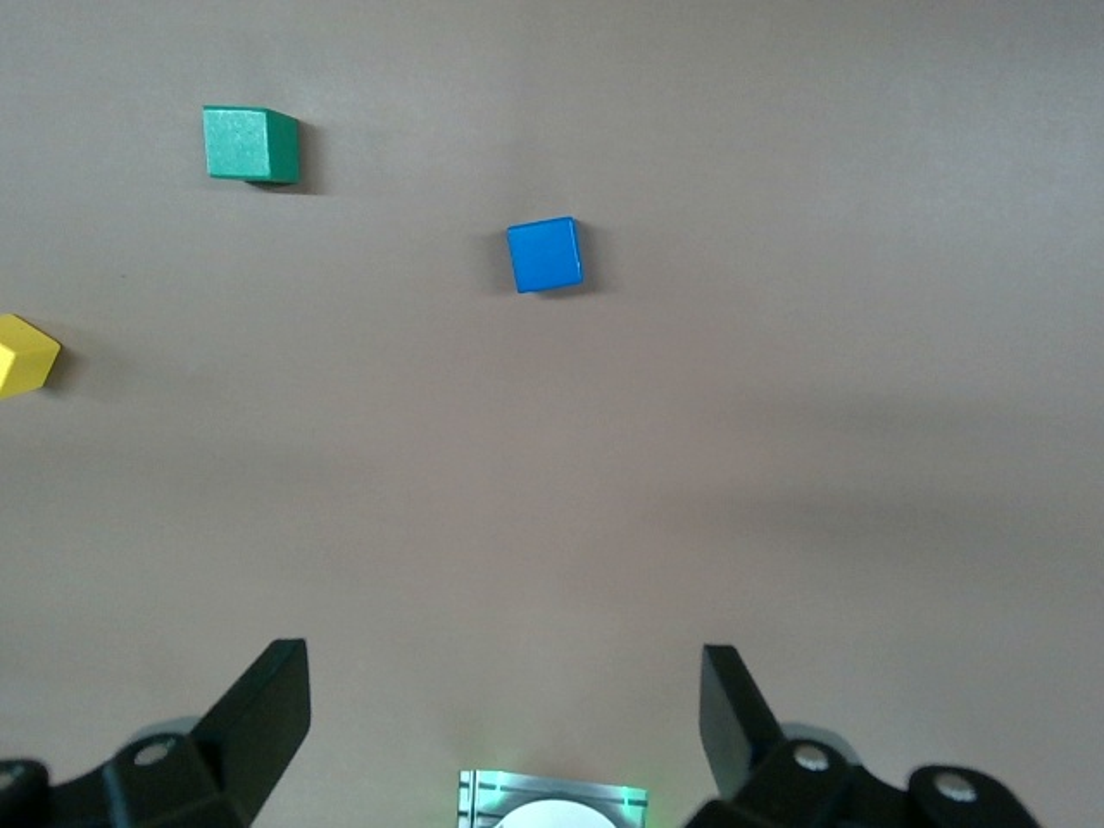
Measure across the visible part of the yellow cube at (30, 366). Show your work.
Physical size ≈ 5.7 cm
Edges: (30, 325), (30, 390)
Size in pixels = 390 − 325 = 65 px
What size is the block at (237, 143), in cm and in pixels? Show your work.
Physical size ≈ 6.4 cm
Edges: (206, 142), (297, 147)
Size in pixels = √((297 − 206)² + (147 − 142)²) = 91 px
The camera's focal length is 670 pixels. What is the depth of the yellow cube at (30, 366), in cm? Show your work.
Depth = focal length × physical size ÷ size in pixels = 670 × 5.7 ÷ 65 = 58.8 cm
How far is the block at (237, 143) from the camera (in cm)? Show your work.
Depth = focal length × physical size ÷ size in pixels = 670 × 6.4 ÷ 91 = 47.1 cm
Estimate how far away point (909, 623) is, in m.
0.61
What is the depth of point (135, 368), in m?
0.59
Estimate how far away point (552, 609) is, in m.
0.63
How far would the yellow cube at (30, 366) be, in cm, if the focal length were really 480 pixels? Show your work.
Depth = focal length × physical size ÷ size in pixels = 480 × 5.7 ÷ 65 = 42.1 cm
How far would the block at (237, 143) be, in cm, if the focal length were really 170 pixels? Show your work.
Depth = focal length × physical size ÷ size in pixels = 170 × 6.4 ÷ 91 = 12.0 cm
